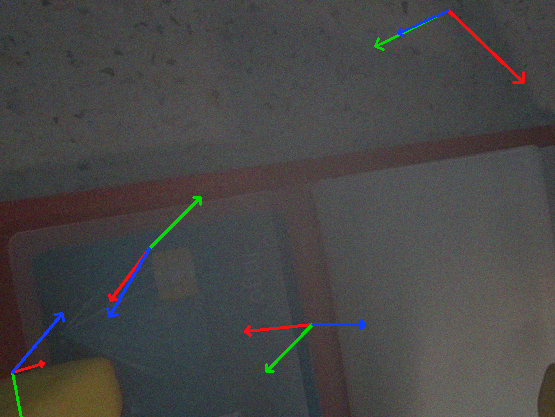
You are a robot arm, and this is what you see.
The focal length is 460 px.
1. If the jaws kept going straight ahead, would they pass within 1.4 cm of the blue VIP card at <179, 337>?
no
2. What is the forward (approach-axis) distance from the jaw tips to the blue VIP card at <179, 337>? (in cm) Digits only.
0.9
